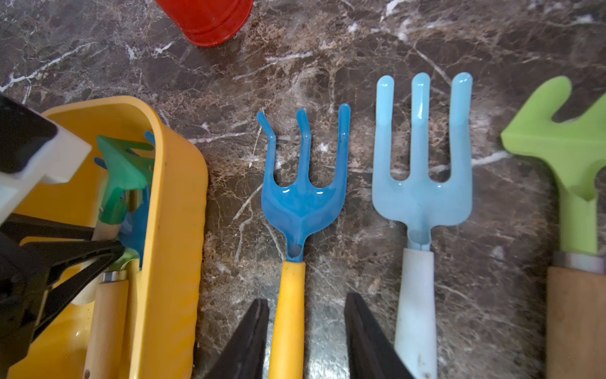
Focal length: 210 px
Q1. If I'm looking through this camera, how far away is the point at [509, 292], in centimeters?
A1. 14 centimeters

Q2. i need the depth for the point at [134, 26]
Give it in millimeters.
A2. 269 millimeters

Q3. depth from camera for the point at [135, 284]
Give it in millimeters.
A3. 200 millimeters

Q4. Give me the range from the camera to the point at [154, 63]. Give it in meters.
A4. 0.25 meters

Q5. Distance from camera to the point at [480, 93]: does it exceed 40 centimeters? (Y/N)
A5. N

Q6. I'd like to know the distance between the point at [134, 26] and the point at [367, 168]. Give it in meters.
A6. 0.33 meters

